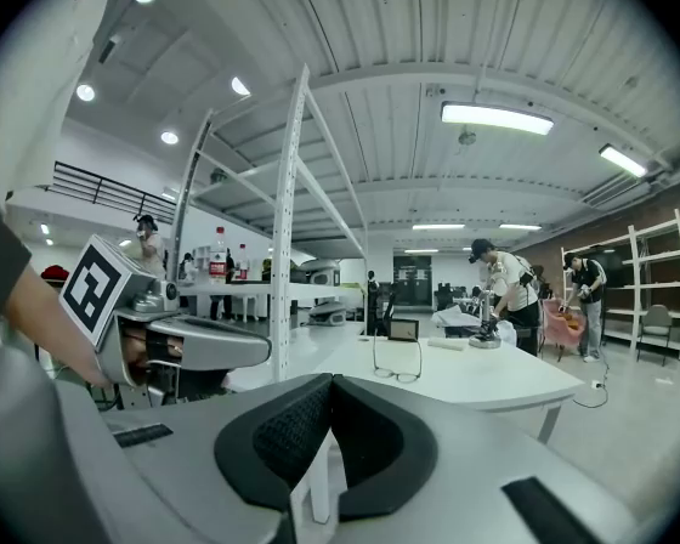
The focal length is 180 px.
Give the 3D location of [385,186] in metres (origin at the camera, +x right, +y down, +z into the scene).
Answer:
(0.772, -1.455, 2.928)

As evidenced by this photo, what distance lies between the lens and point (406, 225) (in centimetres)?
445.2

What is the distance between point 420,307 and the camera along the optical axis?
475.2 cm

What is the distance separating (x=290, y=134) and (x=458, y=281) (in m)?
5.434

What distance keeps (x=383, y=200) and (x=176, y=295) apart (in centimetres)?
396.7

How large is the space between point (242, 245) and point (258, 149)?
61.1 centimetres

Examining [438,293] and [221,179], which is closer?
[221,179]

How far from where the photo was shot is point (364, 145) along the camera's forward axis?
2.166 meters

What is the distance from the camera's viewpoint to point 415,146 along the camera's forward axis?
6.914 feet

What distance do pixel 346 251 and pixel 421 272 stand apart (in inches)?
146.56

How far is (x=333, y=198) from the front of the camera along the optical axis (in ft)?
5.312

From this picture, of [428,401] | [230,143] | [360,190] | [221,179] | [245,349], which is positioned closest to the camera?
[428,401]

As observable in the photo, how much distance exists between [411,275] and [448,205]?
2.079 meters

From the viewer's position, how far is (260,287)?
0.505 metres

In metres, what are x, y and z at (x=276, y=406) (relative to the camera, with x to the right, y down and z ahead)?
(-0.025, 0.052, 0.059)

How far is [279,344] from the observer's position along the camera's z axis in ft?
1.429

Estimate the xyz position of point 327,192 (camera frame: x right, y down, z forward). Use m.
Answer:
(-0.107, -0.685, 1.509)

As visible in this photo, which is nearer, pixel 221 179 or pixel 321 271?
pixel 221 179

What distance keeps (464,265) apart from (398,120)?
4348 mm

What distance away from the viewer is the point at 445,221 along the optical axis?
4279 millimetres

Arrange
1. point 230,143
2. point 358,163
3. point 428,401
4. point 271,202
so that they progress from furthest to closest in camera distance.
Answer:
point 358,163 → point 230,143 → point 271,202 → point 428,401

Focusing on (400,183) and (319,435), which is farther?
(400,183)

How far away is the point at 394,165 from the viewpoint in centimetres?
257.4
